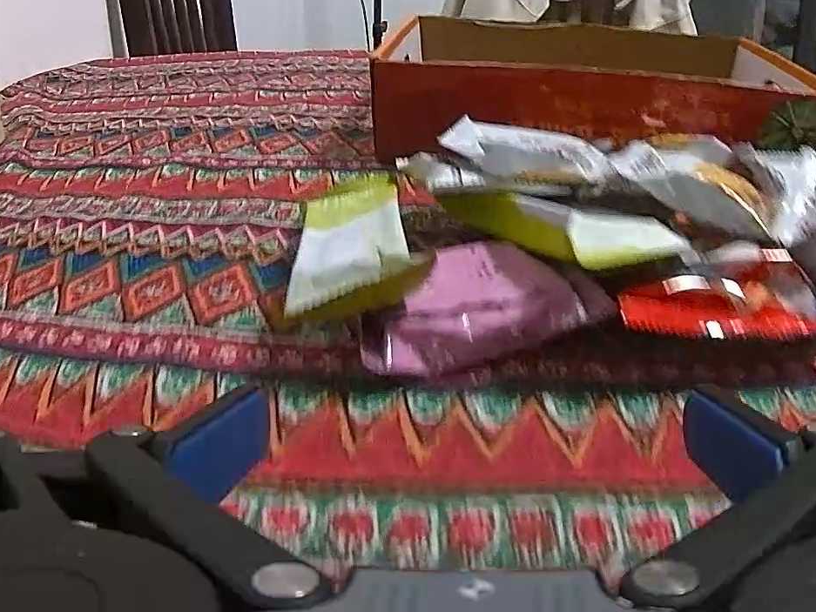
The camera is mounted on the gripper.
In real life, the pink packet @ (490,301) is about 8 cm long.
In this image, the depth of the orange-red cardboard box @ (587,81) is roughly 39 cm.
